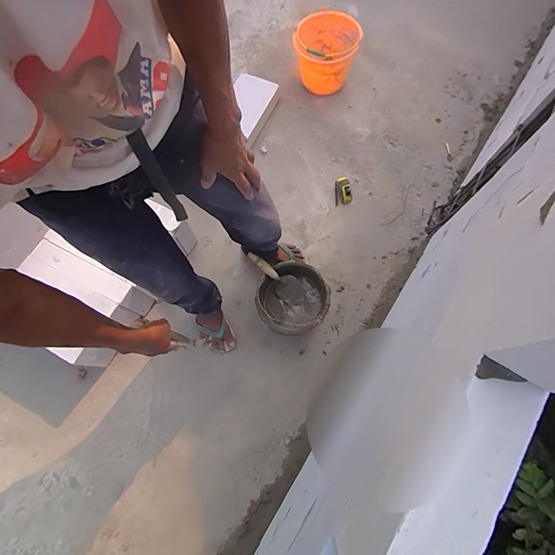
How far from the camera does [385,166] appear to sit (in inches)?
54.55

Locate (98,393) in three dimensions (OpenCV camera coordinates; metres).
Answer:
(-0.616, 0.397, 1.135)

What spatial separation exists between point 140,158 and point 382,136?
49.34 inches

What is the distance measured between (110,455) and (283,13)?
6.814 ft

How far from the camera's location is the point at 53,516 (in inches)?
39.92

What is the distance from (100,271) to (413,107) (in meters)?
1.429

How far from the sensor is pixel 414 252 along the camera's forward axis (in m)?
1.263

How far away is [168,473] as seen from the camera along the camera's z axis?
1.078 metres

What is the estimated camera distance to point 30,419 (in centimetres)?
110.9

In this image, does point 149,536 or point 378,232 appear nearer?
point 149,536

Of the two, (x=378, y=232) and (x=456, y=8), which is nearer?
(x=378, y=232)

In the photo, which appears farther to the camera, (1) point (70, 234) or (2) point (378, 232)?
(2) point (378, 232)

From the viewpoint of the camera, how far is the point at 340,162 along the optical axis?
4.549 feet

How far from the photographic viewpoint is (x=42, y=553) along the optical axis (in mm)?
990

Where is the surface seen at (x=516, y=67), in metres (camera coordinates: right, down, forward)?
(1.039, -0.916, 1.436)

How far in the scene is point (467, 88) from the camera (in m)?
1.428

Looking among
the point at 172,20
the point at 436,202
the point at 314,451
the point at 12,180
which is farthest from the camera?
the point at 436,202

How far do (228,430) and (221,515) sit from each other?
250mm

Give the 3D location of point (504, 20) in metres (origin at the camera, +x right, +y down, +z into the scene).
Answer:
(1.051, -1.189, 1.525)

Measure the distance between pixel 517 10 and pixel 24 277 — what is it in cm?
219.9

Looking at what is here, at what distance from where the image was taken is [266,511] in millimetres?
1033

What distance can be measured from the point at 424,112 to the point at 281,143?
2.068ft

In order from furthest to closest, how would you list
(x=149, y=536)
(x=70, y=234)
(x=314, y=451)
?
(x=149, y=536) → (x=314, y=451) → (x=70, y=234)
